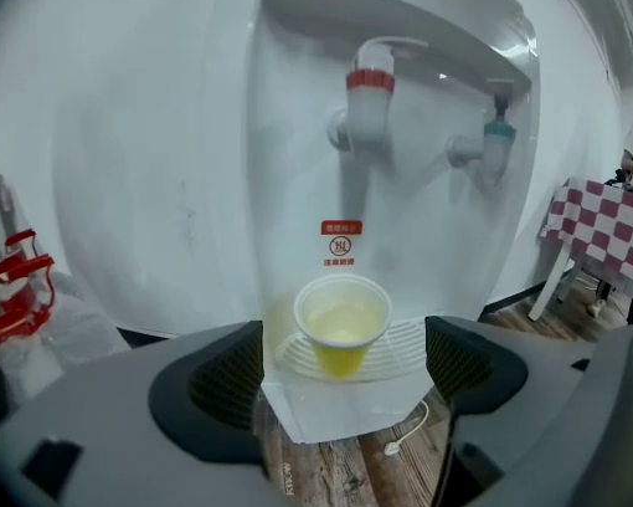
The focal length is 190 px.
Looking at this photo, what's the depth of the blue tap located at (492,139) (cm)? 8.0 centimeters
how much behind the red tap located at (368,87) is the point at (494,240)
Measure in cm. 9.9 centimeters
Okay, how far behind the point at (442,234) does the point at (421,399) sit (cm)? 16.2 centimeters
